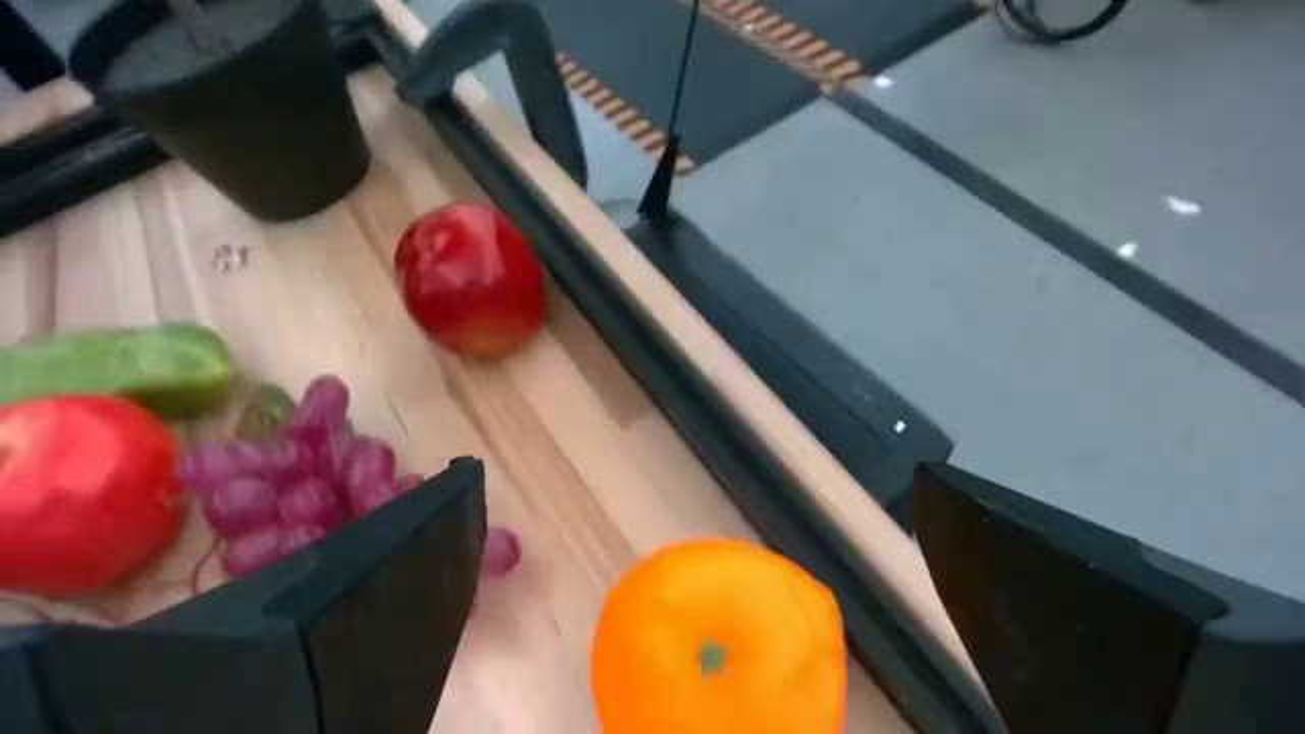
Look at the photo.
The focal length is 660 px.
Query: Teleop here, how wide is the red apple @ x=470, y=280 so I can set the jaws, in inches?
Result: Best guess: 2.3 inches.
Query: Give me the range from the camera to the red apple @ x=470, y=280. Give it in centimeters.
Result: I'd estimate 26.7 centimeters.
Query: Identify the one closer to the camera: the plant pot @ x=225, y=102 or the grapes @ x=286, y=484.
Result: The grapes, by the look of it.
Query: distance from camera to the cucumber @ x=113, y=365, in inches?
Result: About 11.0 inches.
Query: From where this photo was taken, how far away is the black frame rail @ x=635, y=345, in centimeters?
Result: 27.3 centimeters or so.
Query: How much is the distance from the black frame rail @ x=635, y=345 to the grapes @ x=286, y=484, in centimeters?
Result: Estimated: 13.8 centimeters.
